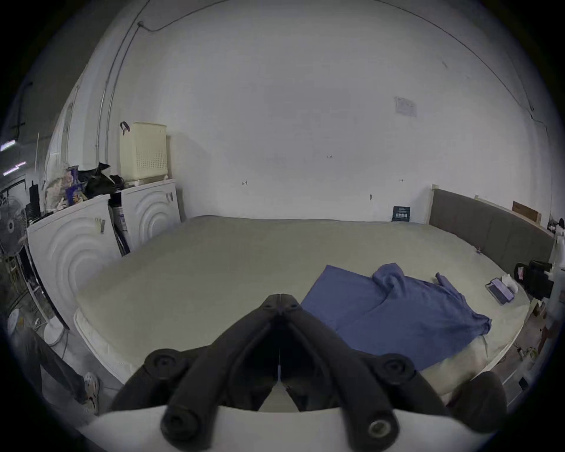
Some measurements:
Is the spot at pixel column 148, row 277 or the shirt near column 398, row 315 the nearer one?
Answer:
shirt near column 398, row 315
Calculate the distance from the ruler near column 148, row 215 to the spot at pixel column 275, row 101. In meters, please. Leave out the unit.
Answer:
not in the image
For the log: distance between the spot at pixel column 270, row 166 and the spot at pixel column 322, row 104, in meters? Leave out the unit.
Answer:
0.619
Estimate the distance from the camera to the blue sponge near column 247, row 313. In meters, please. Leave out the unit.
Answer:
no blue sponge in this image
